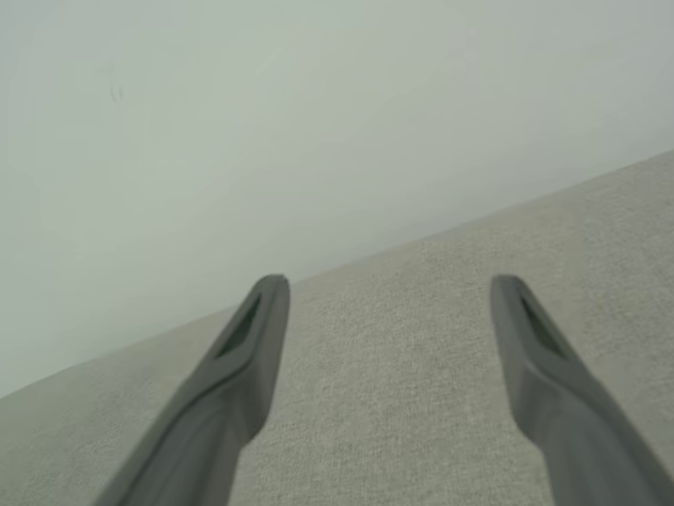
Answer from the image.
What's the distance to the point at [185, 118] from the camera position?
roughly 65.7 cm
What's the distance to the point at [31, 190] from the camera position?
roughly 75.2 cm
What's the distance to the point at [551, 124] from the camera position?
roughly 57.8 cm
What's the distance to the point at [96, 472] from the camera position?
roughly 38.5 cm
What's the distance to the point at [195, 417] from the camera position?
roughly 7.6 cm
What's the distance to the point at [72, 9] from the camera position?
roughly 61.9 cm
